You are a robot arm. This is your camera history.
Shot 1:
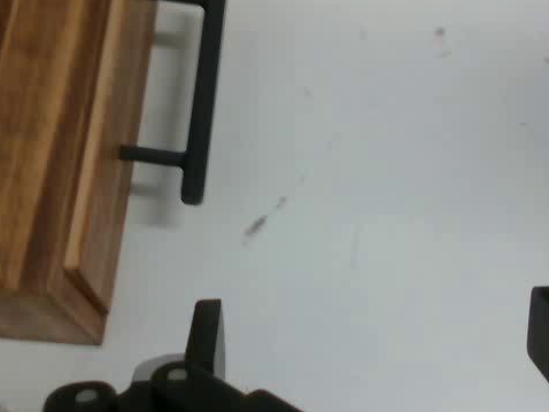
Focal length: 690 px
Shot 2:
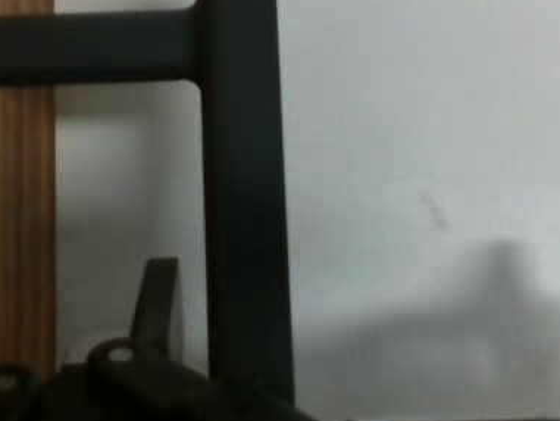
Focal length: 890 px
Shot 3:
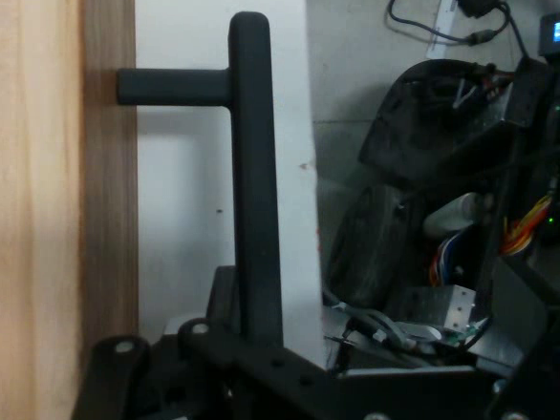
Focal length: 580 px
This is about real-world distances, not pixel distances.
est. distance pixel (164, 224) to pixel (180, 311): 3.8 centimeters.
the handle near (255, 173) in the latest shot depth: 17.3 centimeters.
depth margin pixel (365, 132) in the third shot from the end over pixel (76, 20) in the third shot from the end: 13.0 centimeters.
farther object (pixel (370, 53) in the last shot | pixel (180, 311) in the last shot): Pixel (370, 53) in the last shot.
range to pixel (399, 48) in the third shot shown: 81.1 centimeters.
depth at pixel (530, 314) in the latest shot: 15.8 centimeters.
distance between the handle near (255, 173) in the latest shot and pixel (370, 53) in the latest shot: 67.8 centimeters.
